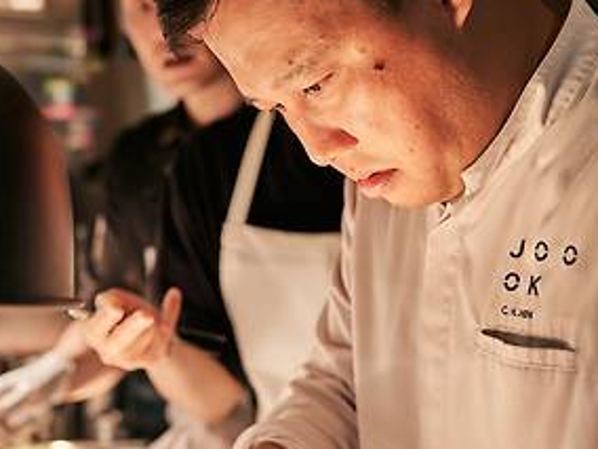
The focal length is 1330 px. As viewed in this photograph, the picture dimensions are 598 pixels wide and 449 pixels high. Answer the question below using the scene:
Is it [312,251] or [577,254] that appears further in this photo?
[312,251]

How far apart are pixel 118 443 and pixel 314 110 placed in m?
2.71

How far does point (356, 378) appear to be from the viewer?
2026 millimetres

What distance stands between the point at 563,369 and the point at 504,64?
0.40m

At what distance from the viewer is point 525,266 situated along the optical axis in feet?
5.50

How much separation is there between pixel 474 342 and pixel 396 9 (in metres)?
0.46

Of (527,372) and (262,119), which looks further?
(262,119)

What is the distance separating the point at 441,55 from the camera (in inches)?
64.2

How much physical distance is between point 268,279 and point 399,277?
102 centimetres

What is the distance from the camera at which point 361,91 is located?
1606 mm

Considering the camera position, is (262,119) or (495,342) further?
(262,119)

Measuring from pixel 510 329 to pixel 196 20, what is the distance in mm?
547

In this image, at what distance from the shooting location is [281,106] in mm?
1667

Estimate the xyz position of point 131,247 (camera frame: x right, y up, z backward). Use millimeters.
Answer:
(-510, -70, -4036)

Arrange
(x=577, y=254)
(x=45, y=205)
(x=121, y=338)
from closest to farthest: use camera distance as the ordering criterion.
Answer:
(x=45, y=205) → (x=577, y=254) → (x=121, y=338)

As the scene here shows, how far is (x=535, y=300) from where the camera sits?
5.38 ft

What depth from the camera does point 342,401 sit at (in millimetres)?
2109

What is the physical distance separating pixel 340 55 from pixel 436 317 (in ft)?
1.43

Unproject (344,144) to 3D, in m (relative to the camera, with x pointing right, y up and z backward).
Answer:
(0.06, 0.10, -1.66)

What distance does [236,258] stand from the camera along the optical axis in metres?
3.00

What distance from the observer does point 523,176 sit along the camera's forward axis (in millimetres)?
1720

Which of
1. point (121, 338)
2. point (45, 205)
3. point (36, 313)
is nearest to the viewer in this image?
point (45, 205)

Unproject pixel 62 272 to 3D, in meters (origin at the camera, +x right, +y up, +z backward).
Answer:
(-0.25, -0.05, -1.39)
